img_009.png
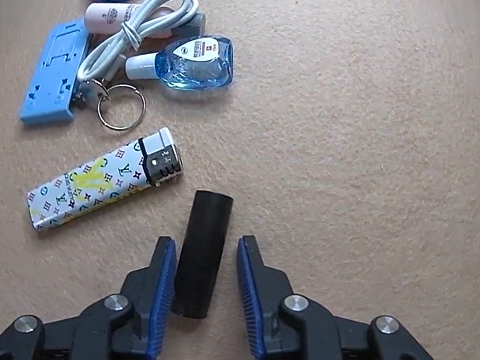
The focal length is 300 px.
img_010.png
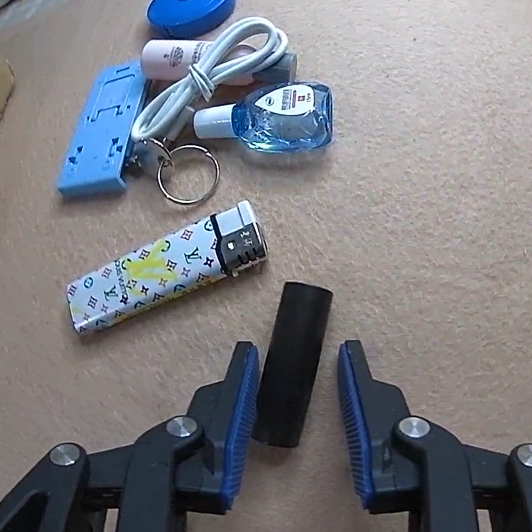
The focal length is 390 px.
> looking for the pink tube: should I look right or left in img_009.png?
left
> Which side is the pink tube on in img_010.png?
left
